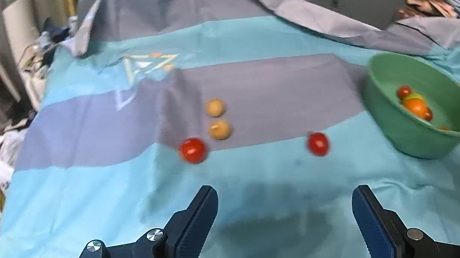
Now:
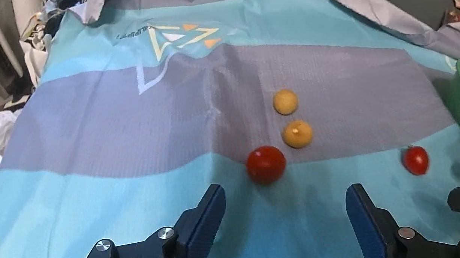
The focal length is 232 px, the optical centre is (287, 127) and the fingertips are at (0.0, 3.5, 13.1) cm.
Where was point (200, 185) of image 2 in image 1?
[147, 164]
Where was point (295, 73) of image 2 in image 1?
[229, 84]
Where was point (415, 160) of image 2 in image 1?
[316, 144]
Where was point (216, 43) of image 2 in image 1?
[172, 67]
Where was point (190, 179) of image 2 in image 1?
[143, 161]
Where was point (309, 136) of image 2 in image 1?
[226, 130]
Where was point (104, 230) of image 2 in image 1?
[91, 200]
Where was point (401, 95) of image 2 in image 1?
[318, 93]
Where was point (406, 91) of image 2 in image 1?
[325, 88]
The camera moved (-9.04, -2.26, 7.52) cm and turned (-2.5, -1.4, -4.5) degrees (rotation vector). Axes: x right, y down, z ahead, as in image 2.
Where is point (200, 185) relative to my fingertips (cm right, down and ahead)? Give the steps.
In image 1: (147, 164)
Lens distortion: too large to triangulate
Estimated depth: about 15.1 cm
Right of the camera: about -6.1 cm
Down from the camera: about 4.1 cm
From the fingertips = (right, down, depth) - fingertips = (-6.1, 4.1, 15.1) - (0.0, 3.5, 13.1) = (-6.1, 0.6, 2.0) cm
Would the fingertips close on that exact spot? no
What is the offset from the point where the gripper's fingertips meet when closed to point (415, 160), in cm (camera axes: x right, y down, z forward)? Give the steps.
In image 1: (316, 144)
Lens distortion: too large to triangulate
Estimated depth: about 20.6 cm
Right of the camera: about 12.9 cm
Down from the camera: about 3.3 cm
From the fingertips = (right, down, depth) - fingertips = (12.9, 3.3, 20.6) - (0.0, 3.5, 13.1) = (12.9, -0.2, 7.5) cm
Would the fingertips close on that exact spot? no
